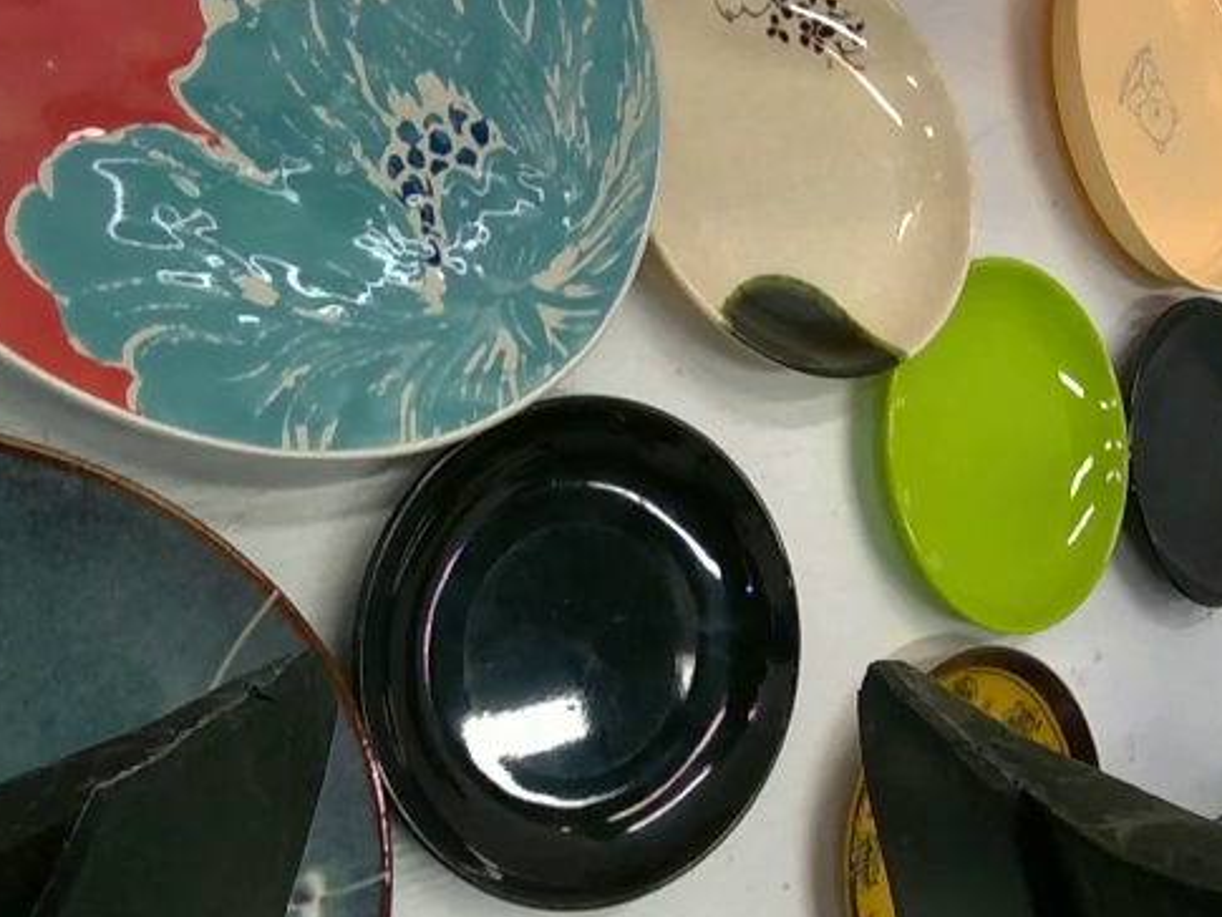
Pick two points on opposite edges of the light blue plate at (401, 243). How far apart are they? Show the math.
Real size ≈ 16.5 cm
Edges: (13, 205), (651, 205)
Size in pixels = 651 - 13 = 638 px
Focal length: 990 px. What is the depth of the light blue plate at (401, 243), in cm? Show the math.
Depth = focal length × real size / size in pixels = 990 × 16.5 / 638 = 25.6 cm
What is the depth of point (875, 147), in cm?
37.1
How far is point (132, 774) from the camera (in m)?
0.10
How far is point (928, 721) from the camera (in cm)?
11.5
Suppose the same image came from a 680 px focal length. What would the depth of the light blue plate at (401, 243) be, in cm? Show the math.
Depth = focal length × real size / size in pixels = 680 × 16.5 / 638 = 17.6 cm
